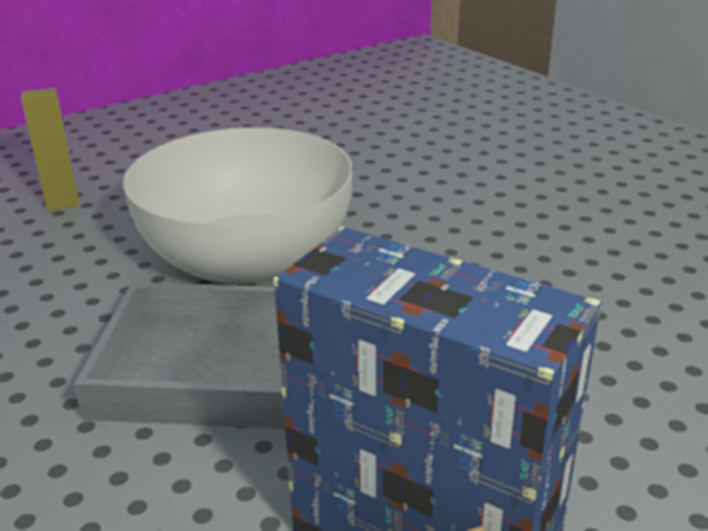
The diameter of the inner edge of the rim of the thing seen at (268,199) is 17.2 cm.
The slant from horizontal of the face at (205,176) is 66°.
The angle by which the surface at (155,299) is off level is 90°.
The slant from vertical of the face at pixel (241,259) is 18°.
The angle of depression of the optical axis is 31°.
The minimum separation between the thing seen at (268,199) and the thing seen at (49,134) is 9.6 cm.
